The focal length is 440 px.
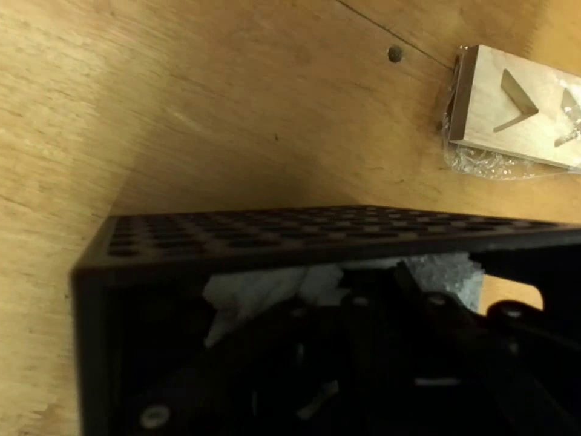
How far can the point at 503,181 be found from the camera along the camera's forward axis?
280 mm

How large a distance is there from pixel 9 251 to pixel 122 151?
63 millimetres

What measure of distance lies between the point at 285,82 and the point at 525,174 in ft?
0.550

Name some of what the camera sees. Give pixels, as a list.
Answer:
- white towel (268, 290)

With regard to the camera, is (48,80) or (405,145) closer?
(48,80)

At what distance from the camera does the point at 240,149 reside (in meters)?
0.221

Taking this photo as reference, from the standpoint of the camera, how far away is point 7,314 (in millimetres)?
192

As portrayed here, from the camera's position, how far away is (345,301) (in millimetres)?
125

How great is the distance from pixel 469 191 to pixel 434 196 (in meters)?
0.026

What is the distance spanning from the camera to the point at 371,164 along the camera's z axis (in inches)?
9.72

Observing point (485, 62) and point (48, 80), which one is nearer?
point (48, 80)

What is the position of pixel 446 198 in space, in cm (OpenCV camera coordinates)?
(9.4, -1.1, 26.7)

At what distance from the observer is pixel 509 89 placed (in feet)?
0.829

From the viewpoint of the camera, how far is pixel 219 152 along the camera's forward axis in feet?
0.714

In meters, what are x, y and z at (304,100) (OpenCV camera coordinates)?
(0.007, -0.061, 0.230)

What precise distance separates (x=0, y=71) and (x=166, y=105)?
66 millimetres

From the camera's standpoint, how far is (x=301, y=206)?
234mm

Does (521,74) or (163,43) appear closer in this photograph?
(163,43)
